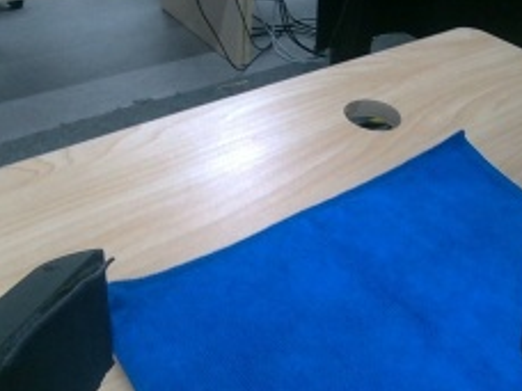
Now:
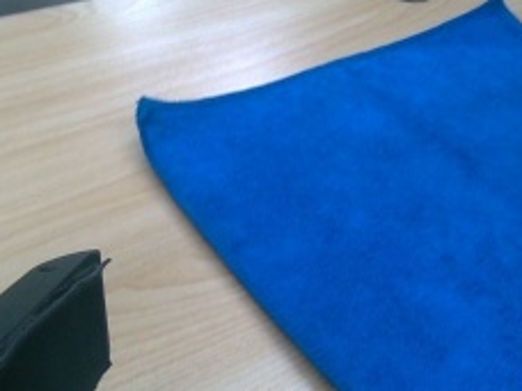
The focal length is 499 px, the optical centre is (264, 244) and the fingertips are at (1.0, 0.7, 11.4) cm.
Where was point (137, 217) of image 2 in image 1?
out of view
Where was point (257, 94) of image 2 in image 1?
[223, 257]
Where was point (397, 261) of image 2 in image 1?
out of view
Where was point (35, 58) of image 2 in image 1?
[12, 222]
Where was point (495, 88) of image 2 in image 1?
[457, 232]
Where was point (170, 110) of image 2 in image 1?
[137, 287]
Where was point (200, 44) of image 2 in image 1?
[171, 196]
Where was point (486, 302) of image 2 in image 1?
out of view
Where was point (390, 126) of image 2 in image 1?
[352, 287]
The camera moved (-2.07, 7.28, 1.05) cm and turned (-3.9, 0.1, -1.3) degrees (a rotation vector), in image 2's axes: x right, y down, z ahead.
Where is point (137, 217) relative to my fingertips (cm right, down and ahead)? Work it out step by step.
In image 1: out of view, so can't triangulate
Depth ≈ 22.2 cm
Right of the camera = (x - centre x) · depth / focal length = (137 - 264) · 22.2 / 499 = -5.7 cm
Down from the camera = (y - centre y) · depth / focal length = (217 - 244) · 22.2 / 499 = -1.2 cm
From the fingertips = (right, down, depth) - fingertips = (-5.7, -1.2, 22.2) - (1.0, 0.7, 11.4) = (-6.7, -1.9, 10.8) cm
If I closed now, would that point be between the fingertips? no
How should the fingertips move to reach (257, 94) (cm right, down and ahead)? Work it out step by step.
In image 1: (223, 257)
Lens distortion: small
Without the rotation = (223, 257) rotated by (3.9, -0.1, 1.3) degrees = (222, 222)
Parallax in y = 222 - 94 = 128 px
Pixels from centre = 222 - 244 = -22 px
Depth = (focal length · move down - pixels from centre · move ahead) / parallax = (499 · 7.28 - (-22) · 1.05) / 128 = (3632.72 - (-23.1)) / 128 = 3655.82 / 128 = 28.6 cm
Right of the camera = (x - centre x) · depth / focal length = (257 - 264) · 28.6 / 499 = -0.4 cm
Down from the camera = (y - centre y) · depth / focal length = (94 - 244) · 28.6 / 499 = -8.6 cm
From the fingertips = (right, down, depth) - fingertips = (-0.4, -8.6, 28.6) - (1.0, 0.7, 11.4) = (-1.4, -9.3, 17.2) cm
If I closed now, would that point be between the fingertips? no
